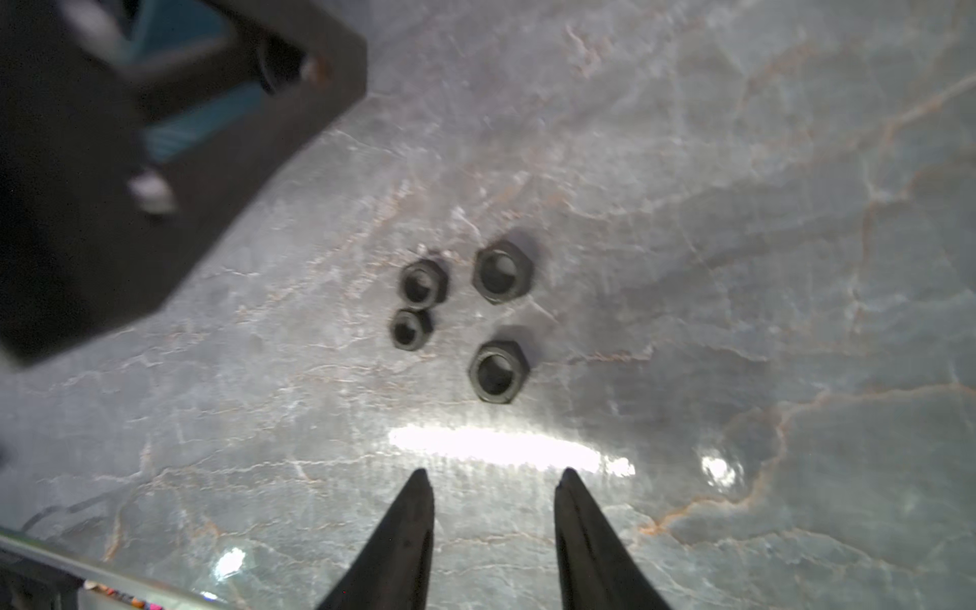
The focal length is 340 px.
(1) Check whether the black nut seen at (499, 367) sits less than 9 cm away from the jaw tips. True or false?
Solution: true
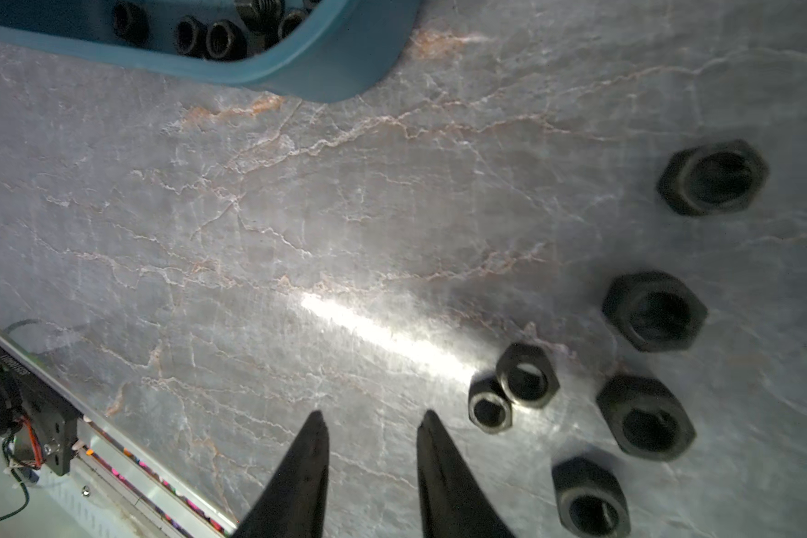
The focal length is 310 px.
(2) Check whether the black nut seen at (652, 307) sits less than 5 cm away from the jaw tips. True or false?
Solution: false
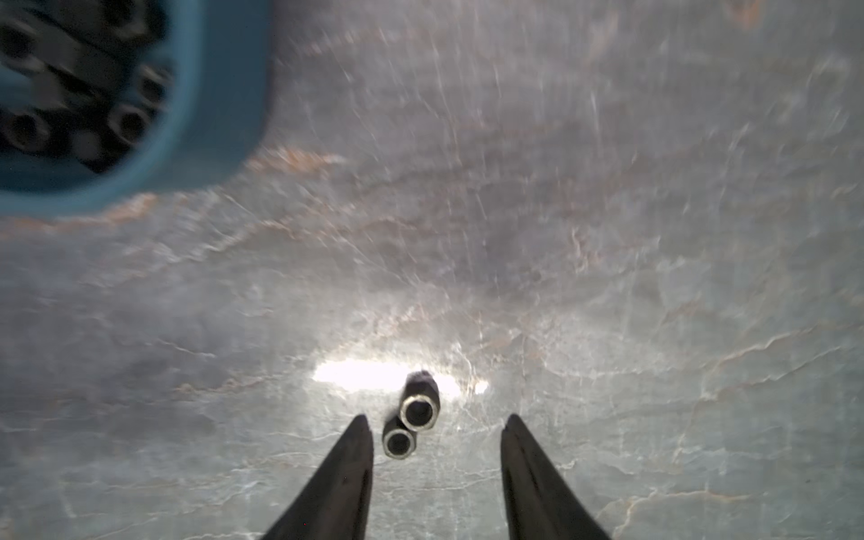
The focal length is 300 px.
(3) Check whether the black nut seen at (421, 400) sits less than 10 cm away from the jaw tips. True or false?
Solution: true
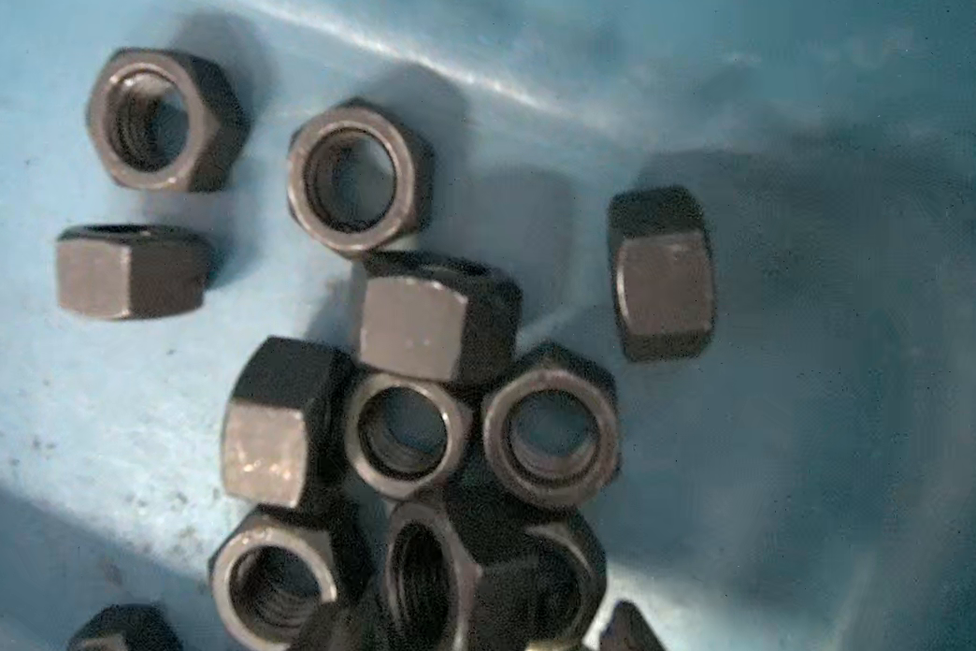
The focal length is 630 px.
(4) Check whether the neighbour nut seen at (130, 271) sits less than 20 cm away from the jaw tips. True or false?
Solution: true
